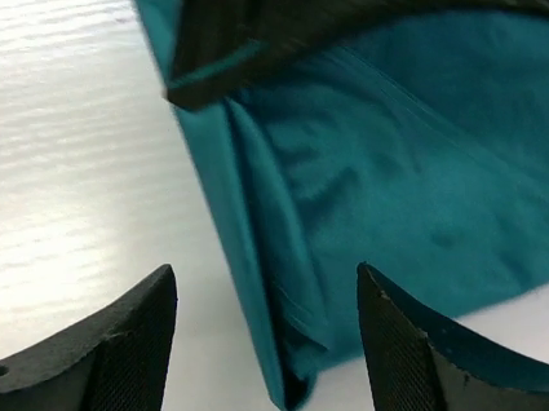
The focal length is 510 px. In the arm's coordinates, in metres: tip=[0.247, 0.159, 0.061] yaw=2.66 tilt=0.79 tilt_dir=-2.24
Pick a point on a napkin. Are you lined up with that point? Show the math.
Napkin: pixel (426, 175)
Going straight down, the gripper lands at: (244, 259)
Offset right in the image ≈ 0.079 m
Offset up in the image ≈ 0.030 m
Image right, in the arm's axes = (cos(yaw), sin(yaw)) = (cos(2.66), sin(2.66)) = (-0.886, 0.463)
Image up, in the arm's axes = (-sin(yaw), cos(yaw)) = (-0.463, -0.886)
Move = offset right × image right + offset up × image up = 0.079 × (-0.886, 0.463) + 0.030 × (-0.463, -0.886) = (-0.084, 0.010) m
Goal = tip + move = (0.247, 0.159) + (-0.084, 0.010) = (0.163, 0.169) m
Length of the move = √((-0.084)² + 0.010²) = 0.085 m
Lined up (within 0.02 m)? 0.085 ≥ 0.02, so no
